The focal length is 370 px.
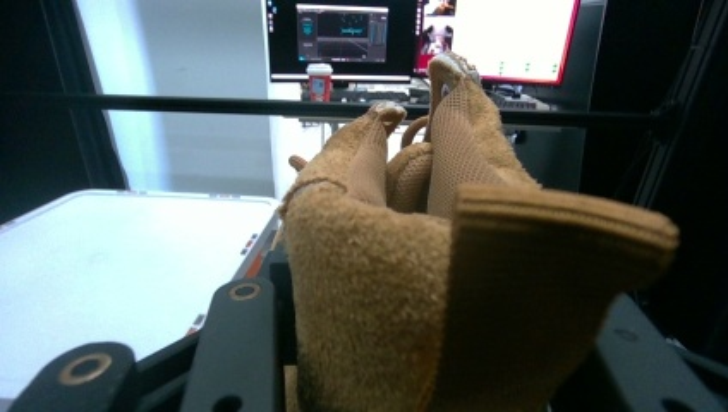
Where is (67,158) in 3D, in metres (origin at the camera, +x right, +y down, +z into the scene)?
(-1.009, -0.160, 1.264)

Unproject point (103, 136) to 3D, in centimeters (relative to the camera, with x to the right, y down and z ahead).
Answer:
(-113.9, -30.3, 162.7)

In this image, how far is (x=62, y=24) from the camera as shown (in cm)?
137.0

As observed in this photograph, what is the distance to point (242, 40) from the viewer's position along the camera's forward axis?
4.977ft

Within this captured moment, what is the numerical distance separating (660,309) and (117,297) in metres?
1.464

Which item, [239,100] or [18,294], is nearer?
[18,294]

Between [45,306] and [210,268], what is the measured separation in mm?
104

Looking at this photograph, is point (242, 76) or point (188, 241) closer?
point (188, 241)

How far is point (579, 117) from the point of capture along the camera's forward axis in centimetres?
99.6

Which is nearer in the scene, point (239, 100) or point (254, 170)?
point (239, 100)

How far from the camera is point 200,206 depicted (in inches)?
15.23

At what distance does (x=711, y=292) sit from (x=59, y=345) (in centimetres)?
144.9

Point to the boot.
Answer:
(387, 290)

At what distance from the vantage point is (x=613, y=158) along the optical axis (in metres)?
1.254

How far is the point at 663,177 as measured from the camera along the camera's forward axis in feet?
3.279

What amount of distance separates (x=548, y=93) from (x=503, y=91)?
168 millimetres

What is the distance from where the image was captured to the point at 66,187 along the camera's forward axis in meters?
1.308

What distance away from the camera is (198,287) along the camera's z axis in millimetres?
265
